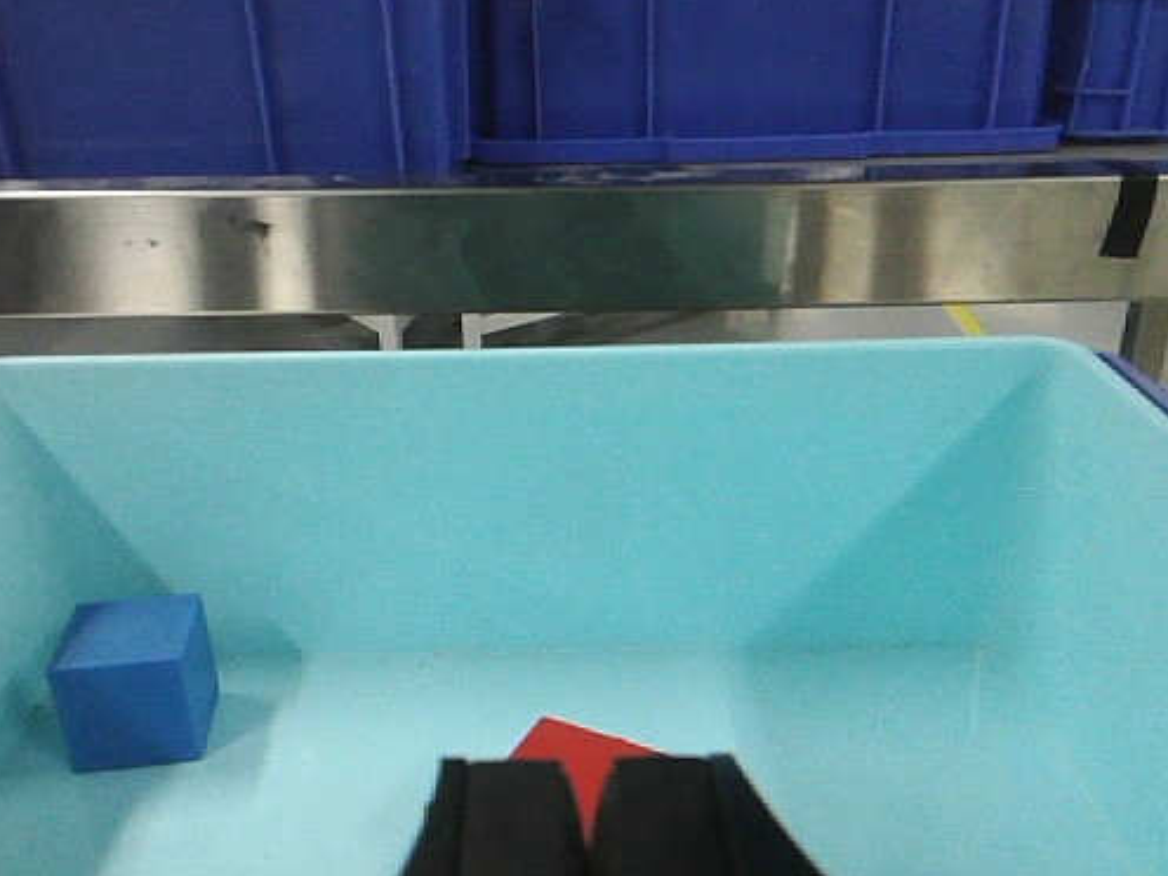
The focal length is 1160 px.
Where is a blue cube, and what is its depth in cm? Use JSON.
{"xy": [135, 681], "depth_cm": 30.7}
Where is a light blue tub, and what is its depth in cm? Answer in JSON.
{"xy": [1152, 585], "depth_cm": 27.5}
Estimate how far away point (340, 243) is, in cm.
53.9
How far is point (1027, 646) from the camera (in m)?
0.344
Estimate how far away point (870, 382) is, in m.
0.332
